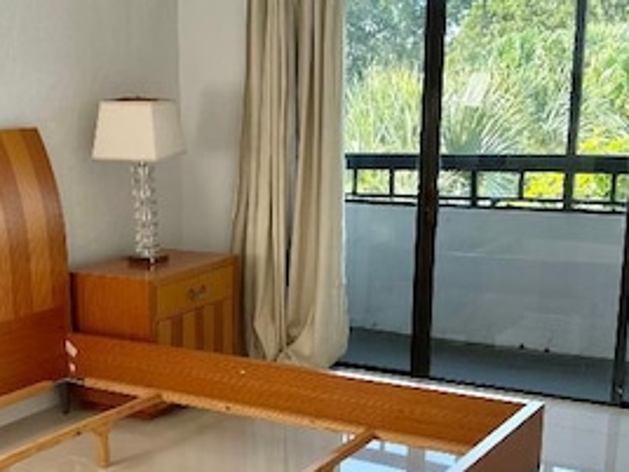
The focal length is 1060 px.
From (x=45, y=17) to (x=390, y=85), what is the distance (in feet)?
5.39

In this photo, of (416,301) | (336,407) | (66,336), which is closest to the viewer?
(336,407)

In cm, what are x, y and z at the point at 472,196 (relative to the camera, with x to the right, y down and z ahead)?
(72, -17, 509)

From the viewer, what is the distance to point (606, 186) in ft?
15.8

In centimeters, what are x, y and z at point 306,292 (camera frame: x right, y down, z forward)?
(-4, 28, 525)

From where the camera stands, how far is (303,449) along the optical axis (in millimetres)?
4237

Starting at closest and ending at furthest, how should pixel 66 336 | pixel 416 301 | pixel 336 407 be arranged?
pixel 336 407 → pixel 66 336 → pixel 416 301

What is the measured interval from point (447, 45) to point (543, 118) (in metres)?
0.55

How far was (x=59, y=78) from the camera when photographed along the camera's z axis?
181 inches

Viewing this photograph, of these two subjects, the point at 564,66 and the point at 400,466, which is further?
the point at 564,66

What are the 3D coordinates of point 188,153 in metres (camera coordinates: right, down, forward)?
(-0.65, -0.42, 5.52)

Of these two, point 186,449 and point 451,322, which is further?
point 451,322

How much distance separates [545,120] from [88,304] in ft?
7.05

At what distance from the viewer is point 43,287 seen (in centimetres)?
430

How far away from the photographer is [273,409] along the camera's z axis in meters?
3.86

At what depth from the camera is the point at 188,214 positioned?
218 inches

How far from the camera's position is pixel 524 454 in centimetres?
335

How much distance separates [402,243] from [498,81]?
86cm

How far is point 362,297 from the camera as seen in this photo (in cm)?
543

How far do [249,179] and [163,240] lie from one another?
23.0 inches

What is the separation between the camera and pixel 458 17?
5006mm

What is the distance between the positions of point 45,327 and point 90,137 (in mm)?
969
